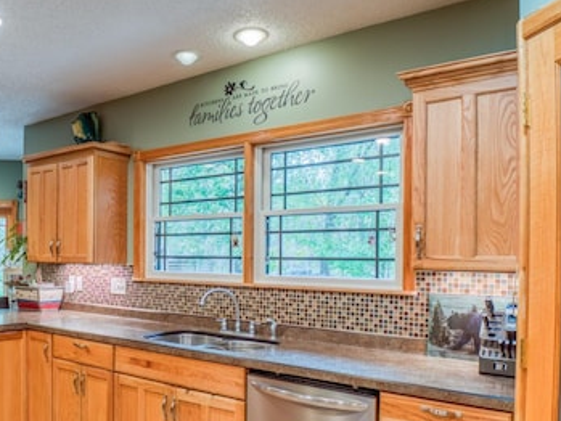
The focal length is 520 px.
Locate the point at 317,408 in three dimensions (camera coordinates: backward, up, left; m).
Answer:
(-2.14, -0.83, -0.15)

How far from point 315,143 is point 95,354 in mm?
1782

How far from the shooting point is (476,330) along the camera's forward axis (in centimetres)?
247

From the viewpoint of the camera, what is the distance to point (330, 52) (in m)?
3.07

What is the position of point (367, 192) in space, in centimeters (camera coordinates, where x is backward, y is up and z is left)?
(-298, 9, -46)

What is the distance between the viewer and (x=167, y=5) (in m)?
2.60

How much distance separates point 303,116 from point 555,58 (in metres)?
1.56

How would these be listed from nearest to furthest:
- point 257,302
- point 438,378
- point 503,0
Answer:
1. point 438,378
2. point 503,0
3. point 257,302

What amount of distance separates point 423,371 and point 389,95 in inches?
55.4

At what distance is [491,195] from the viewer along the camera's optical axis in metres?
2.26

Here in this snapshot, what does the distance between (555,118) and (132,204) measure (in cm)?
282

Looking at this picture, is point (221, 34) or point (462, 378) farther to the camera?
point (221, 34)

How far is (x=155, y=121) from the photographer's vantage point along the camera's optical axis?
376cm

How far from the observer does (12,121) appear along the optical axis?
15.1 feet

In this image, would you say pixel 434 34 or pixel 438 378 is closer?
pixel 438 378

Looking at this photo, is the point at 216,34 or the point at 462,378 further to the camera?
the point at 216,34

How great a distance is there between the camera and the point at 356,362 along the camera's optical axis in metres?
2.34

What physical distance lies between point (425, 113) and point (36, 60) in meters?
2.31

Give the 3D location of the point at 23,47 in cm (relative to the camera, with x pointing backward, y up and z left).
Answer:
(-298, 95, 150)

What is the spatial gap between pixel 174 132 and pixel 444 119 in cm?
192

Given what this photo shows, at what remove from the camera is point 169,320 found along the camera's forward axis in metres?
3.42

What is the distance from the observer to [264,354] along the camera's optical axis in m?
2.44

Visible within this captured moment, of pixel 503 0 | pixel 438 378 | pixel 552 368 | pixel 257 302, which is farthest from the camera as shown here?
pixel 257 302
